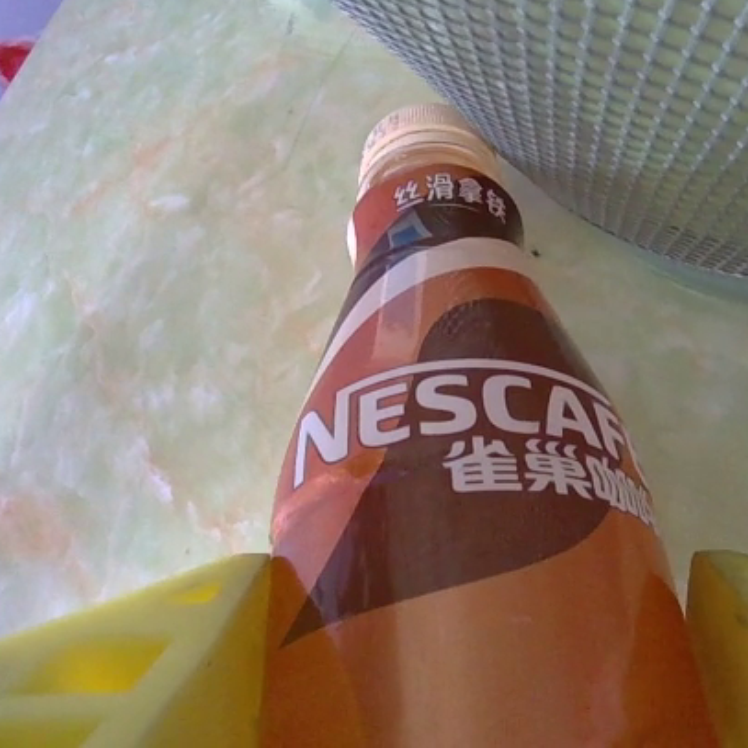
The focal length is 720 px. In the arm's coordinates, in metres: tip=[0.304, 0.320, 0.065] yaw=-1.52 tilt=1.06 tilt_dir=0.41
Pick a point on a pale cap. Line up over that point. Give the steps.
Pale cap: at (421, 131)
Going straight down, the gripper lands at: (490, 588)
Offset right in the image ≈ -0.019 m
Offset up in the image ≈ 0.096 m
Image right, in the arm's axes = (cos(yaw), sin(yaw)) = (cos(-1.52), sin(-1.52)) = (0.051, -0.999)
Image up, in the arm's axes = (-sin(yaw), cos(yaw)) = (0.999, 0.051)
Move = offset right × image right + offset up × image up = -0.019 × (0.051, -0.999) + 0.096 × (0.999, 0.051) = (0.095, 0.024) m
Target = tip + move = (0.304, 0.320) + (0.095, 0.024) = (0.399, 0.344) m
Distance to move = √(0.095² + 0.024²) = 0.098 m
Lined up to begin with (within 0.02 m)? 0.098 ≥ 0.02, so no
